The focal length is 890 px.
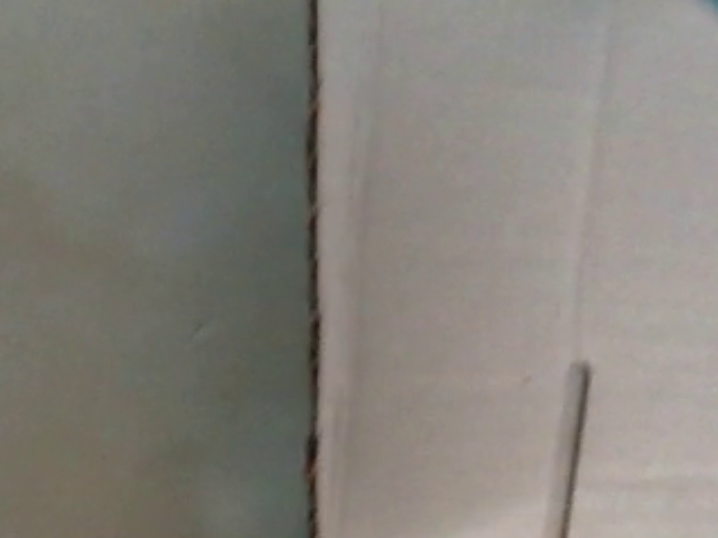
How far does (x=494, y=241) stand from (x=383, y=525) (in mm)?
37

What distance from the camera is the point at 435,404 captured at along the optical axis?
106 millimetres

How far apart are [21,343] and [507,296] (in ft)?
0.181

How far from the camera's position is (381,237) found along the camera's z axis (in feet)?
0.330

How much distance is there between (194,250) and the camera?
0.095m

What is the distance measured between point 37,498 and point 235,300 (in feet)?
0.100

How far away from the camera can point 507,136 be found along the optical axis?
0.103 metres

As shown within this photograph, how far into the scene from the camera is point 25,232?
0.294ft

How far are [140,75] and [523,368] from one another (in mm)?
56

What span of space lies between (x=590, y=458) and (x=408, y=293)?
0.111 feet

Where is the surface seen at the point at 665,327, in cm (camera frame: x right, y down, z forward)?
(3.9, 0.8, 11.3)

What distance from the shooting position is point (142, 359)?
9.5 centimetres

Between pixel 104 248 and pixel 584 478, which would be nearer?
pixel 104 248

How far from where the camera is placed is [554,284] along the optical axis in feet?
0.353

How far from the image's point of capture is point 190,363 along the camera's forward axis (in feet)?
0.317

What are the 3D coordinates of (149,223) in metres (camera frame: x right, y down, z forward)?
(-0.022, -0.005, 0.093)

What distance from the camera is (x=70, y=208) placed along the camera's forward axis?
0.091 metres

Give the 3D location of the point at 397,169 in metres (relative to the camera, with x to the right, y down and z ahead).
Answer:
(0.004, -0.011, 0.100)

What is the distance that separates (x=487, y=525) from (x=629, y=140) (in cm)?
5.0
